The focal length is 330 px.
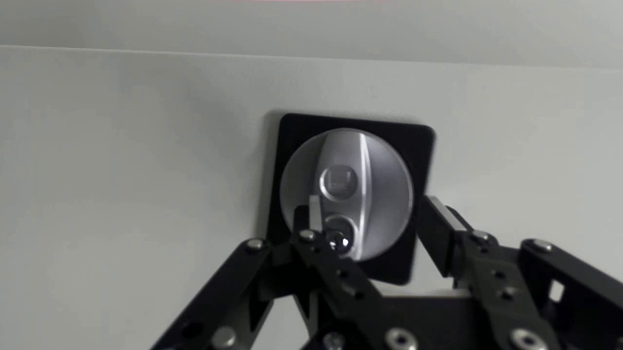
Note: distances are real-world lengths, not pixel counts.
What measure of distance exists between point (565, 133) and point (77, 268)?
1.135 ft

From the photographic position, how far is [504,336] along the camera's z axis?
7.2 centimetres

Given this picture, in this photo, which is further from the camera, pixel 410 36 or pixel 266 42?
pixel 266 42

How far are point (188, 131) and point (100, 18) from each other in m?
0.38

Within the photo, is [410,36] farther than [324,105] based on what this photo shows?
Yes

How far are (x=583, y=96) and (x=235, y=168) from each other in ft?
0.70

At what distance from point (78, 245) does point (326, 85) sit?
0.731 ft

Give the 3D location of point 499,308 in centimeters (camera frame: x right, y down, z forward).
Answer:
(4.7, 3.3, 8.1)

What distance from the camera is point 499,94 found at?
19.5cm

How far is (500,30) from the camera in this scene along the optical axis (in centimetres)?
32.4

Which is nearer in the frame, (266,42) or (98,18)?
(266,42)

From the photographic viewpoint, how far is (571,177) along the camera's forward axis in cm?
19.3

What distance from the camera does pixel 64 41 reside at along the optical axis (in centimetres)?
49.3

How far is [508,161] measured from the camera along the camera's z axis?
19.7 centimetres

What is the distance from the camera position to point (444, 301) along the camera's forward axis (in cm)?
8.9

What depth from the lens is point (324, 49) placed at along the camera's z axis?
37.0 cm

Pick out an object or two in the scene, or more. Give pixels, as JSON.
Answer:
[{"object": "knob", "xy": [345, 189]}]

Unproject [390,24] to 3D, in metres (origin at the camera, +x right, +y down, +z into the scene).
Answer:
(0.089, -0.161, 0.356)
